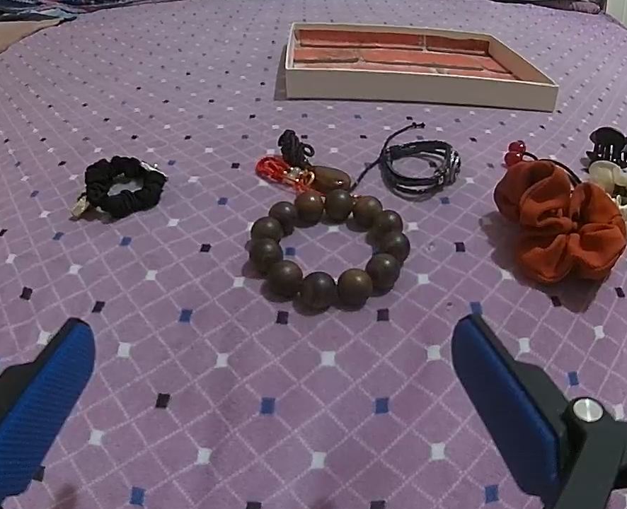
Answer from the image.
**Tell me by how much pixel (100, 42) is farther from the camera than pixel (246, 388).**
Roughly 50.7 cm farther from the camera.

**Looking at this photo, is pixel (288, 297) or pixel (150, 375) farther from where the picture was taken?**
I think pixel (288, 297).

**If you measured from the camera, would pixel (37, 280) or pixel (298, 3) be closer?**
It looks like pixel (37, 280) is nearer.

**Camera-to-pixel (473, 184) range?**
I'd estimate 32.0 cm.

**How much distance lies between pixel (100, 42) and pixel (288, 297), point to point?**
The distance is about 75.5 cm.

**Tell me how far it is between pixel (150, 375) and pixel (37, 280).**
Straight line: 10.5 cm.

